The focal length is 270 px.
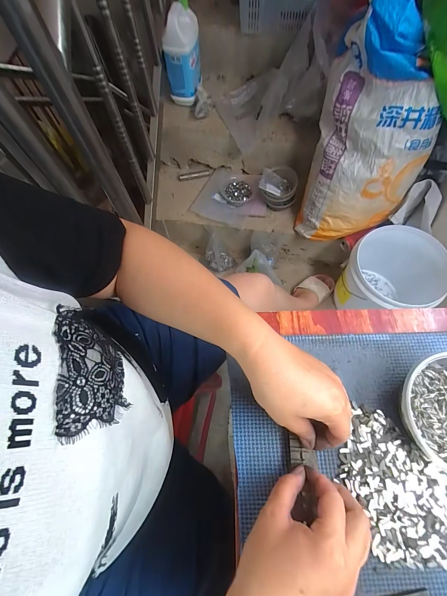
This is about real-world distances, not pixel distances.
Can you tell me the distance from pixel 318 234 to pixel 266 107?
0.469 m

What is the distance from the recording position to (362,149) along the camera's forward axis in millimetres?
709

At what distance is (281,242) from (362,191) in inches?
12.00

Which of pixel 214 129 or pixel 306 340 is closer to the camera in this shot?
pixel 306 340

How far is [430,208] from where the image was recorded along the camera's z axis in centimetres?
87.8

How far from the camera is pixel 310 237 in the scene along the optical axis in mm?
930

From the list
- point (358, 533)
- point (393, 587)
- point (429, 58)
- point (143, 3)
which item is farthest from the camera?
point (143, 3)

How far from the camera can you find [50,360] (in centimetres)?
18.7

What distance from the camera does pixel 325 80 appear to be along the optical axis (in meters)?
0.802

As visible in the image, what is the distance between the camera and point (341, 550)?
195 mm

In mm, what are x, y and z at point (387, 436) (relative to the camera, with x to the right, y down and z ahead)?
(171, 144, 285)

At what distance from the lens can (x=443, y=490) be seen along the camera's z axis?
270mm

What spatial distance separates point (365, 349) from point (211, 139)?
3.160 feet

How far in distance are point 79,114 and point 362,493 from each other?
72.1cm

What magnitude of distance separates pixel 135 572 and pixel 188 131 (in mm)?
1162

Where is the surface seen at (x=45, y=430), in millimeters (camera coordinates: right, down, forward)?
(-121, 90, 185)

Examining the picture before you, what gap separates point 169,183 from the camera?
3.695 feet

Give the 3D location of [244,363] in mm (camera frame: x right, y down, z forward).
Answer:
(19, 59, 247)

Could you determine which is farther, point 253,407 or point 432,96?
point 432,96

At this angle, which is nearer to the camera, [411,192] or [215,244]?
[411,192]

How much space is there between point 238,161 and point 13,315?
101.4 centimetres

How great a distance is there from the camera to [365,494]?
0.269m

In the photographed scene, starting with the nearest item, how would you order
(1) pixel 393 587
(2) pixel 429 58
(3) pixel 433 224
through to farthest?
1. (1) pixel 393 587
2. (2) pixel 429 58
3. (3) pixel 433 224
